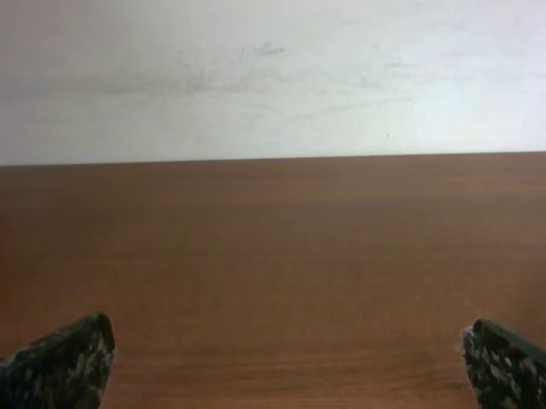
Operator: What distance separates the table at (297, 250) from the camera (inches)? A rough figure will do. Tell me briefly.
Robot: Relative to the camera, the table at (297, 250) sits at a depth of 16 in.
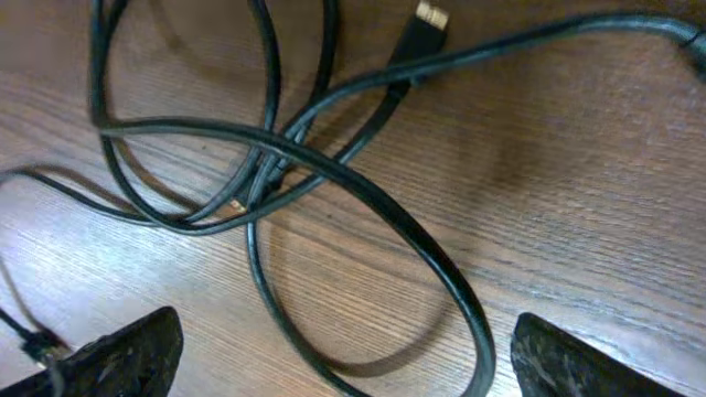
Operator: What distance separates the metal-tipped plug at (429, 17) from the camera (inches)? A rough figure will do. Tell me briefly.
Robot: Relative to the camera, the metal-tipped plug at (429, 17) sits at a depth of 5 in.
